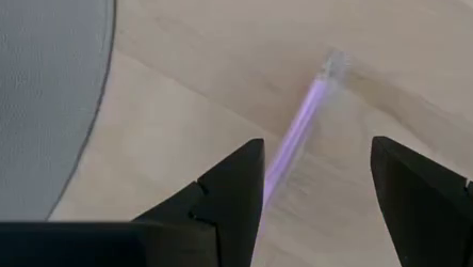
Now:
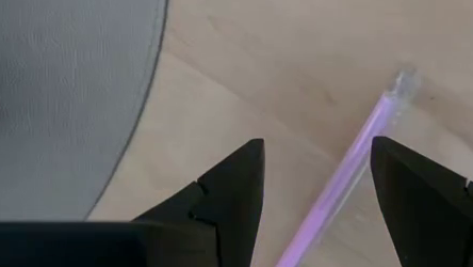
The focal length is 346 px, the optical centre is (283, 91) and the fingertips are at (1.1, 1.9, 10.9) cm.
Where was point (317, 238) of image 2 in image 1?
[267, 208]
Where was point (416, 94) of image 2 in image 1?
[344, 75]
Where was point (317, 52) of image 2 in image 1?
[256, 44]
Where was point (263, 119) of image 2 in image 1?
[215, 108]
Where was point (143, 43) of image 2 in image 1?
[94, 45]
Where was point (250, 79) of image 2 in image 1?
[198, 71]
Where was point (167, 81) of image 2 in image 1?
[122, 79]
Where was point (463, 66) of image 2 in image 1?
[384, 49]
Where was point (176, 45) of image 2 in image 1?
[127, 45]
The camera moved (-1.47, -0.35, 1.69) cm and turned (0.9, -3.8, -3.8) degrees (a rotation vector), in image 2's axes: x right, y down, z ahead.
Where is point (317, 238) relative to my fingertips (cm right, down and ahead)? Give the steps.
Same point in image 1: (267, 208)
Lens distortion: small
With the camera's turn undone = (267, 208) rotated by (-0.9, 3.8, 3.8) degrees = (282, 213)
Parallax in x = 282 - 317 = -35 px
Pixels from centre = 282 - 283 = -1 px
Depth = (focal length · move right - pixels from centre · move ahead) / parallax = (346 · (-1.47) - (-1) · 1.69) / (-35) = (-508.62 - (-1.69)) / (-35) = -506.93 / (-35) = 14.5 cm
Right of the camera = (x - centre x) · depth / focal length = (317 - 283) · 14.5 / 346 = 1.4 cm
Down from the camera = (y - centre y) · depth / focal length = (238 - 91) · 14.5 / 346 = 6.2 cm
From the fingertips = (right, down, depth) - fingertips = (1.4, 6.2, 14.5) - (1.1, 1.9, 10.9) = (0.3, 4.3, 3.6) cm
Between the fingers? no
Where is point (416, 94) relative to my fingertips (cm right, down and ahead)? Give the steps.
Same point in image 1: (344, 75)
Lens distortion: small
With the camera's turn undone = (344, 75) rotated by (-0.9, 3.8, 3.8) degrees = (369, 85)
Parallax in x = 369 - 416 = -47 px
Pixels from centre = 369 - 283 = 86 px
Depth = (focal length · move right - pixels from centre · move ahead) / parallax = (346 · (-1.47) - 86 · 1.69) / (-47) = (-508.62 - 145.34) / (-47) = -653.96 / (-47) = 13.9 cm
Right of the camera = (x - centre x) · depth / focal length = (416 - 283) · 13.9 / 346 = 5.3 cm
Down from the camera = (y - centre y) · depth / focal length = (94 - 91) · 13.9 / 346 = 0.1 cm
From the fingertips = (right, down, depth) - fingertips = (5.3, 0.1, 13.9) - (1.1, 1.9, 10.9) = (4.2, -1.8, 3.0) cm
Between the fingers? no
